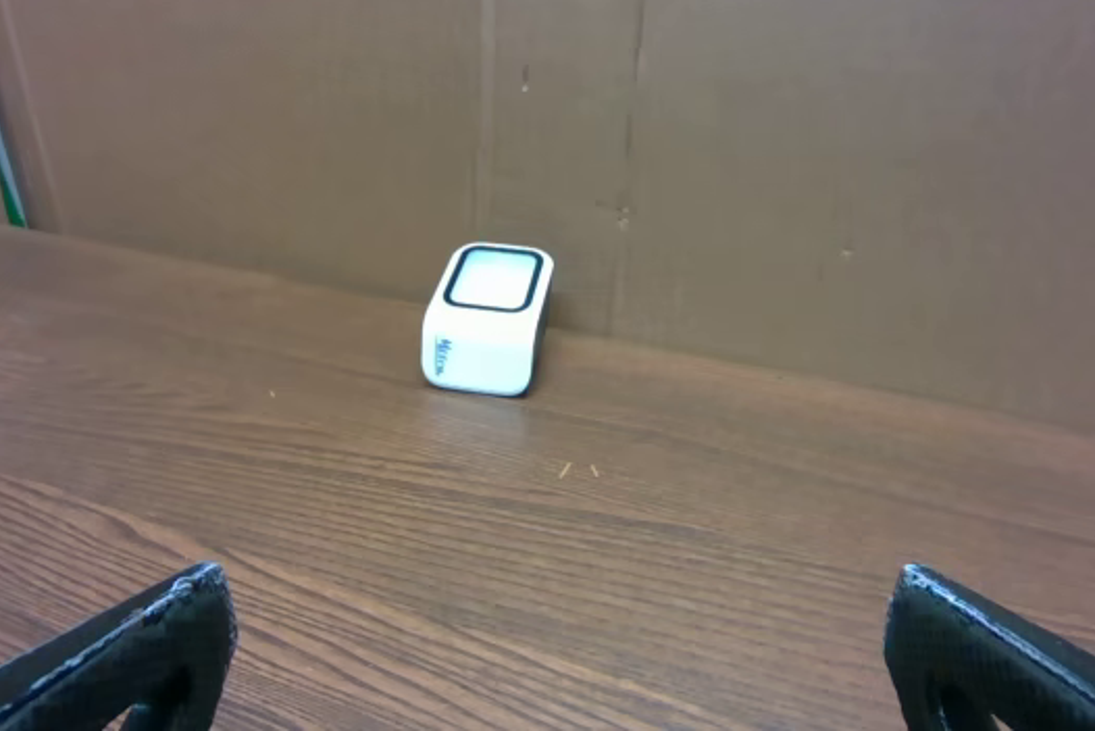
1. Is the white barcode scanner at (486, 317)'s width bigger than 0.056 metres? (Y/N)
Y.
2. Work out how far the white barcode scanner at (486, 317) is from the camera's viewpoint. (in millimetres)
527
